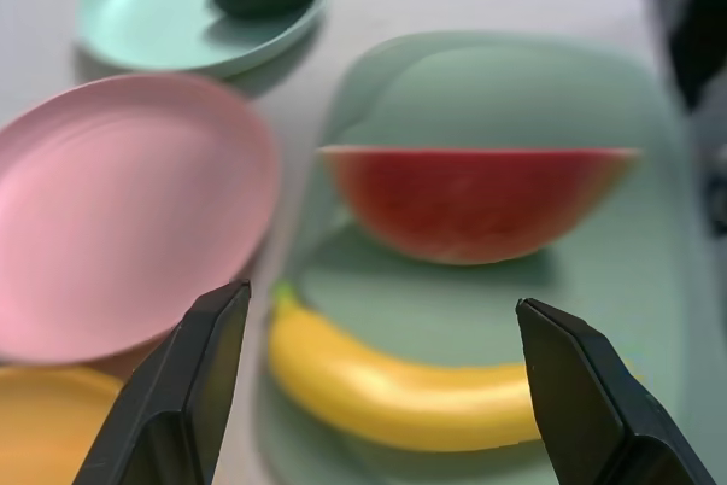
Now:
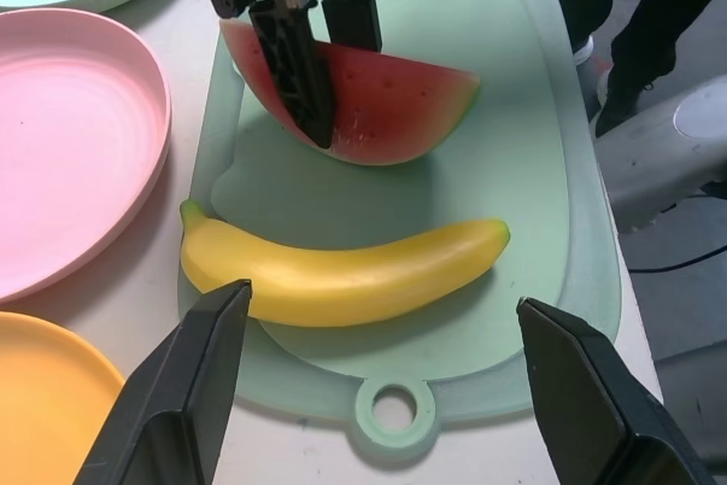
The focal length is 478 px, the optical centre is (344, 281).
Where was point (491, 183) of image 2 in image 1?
[601, 308]
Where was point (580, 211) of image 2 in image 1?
[704, 356]
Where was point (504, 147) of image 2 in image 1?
[619, 270]
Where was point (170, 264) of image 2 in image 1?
[251, 343]
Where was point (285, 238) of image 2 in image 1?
[372, 334]
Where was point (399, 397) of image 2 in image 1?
out of view
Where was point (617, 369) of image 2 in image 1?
on the gripper
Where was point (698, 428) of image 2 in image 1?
out of view
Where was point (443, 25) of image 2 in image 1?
[558, 128]
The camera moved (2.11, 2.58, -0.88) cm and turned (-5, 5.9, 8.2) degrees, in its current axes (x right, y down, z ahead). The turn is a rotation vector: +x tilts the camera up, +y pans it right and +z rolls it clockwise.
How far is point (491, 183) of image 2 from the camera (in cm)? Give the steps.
In image 1: (601, 308)
Lens distortion: small
Corrected for the turn = (601, 308) rotated by (5, -5.9, -8.2) degrees = (539, 234)
Shift in y = 234 − 183 = 51 px
Pixels from centre = 234 − 281 = -47 px
Depth = (focal length × move down − pixels from centre × move ahead) ÷ shift = (478 × 2.58 − (-47) × (-0.88)) ÷ 51 = (1233.24 − 41.36) ÷ 51 = 1191.88 ÷ 51 = 23.4 cm
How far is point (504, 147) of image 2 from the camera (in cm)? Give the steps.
In image 1: (619, 270)
Lens distortion: small
Corrected for the turn = (619, 270) rotated by (5, -5.9, -8.2) degrees = (552, 196)
Shift in y = 196 − 147 = 49 px
Pixels from centre = 196 − 281 = -85 px
Depth = (focal length × move down − pixels from centre × move ahead) ÷ shift = (478 × 2.58 − (-85) × (-0.88)) ÷ 49 = (1233.24 − 74.8) ÷ 49 = 1158.44 ÷ 49 = 23.6 cm
